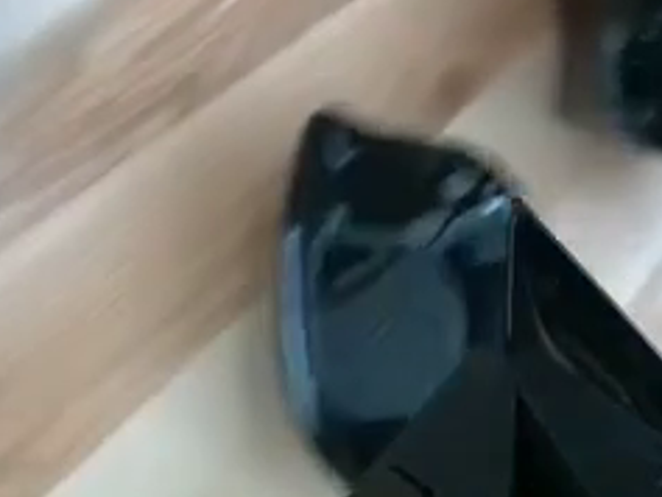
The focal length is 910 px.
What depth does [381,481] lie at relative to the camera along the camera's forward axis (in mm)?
71

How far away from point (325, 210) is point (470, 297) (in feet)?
0.145

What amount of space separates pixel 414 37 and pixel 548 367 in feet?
0.575

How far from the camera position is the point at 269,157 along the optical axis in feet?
0.749

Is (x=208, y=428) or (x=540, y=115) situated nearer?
(x=208, y=428)

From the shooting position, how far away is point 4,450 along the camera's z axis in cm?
18.9

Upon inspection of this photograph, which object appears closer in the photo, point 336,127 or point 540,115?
point 336,127

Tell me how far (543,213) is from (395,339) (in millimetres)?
85

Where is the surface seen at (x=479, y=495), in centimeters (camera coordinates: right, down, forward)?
(1.1, 1.9, 6.8)

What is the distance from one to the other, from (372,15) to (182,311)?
3.90 inches

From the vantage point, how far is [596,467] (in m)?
0.073

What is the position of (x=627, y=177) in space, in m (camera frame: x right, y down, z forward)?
(0.102, -0.024, 0.301)

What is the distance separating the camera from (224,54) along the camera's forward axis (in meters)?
0.225

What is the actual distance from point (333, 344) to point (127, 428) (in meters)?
0.048

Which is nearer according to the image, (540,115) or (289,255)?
(289,255)

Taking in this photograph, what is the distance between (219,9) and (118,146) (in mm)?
44

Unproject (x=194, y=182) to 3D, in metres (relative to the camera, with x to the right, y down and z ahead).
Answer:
(-0.031, -0.015, 0.217)

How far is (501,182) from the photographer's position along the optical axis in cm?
23.3

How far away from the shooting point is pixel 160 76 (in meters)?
0.215

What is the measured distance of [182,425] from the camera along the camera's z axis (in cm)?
20.9

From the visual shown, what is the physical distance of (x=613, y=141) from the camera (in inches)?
11.77
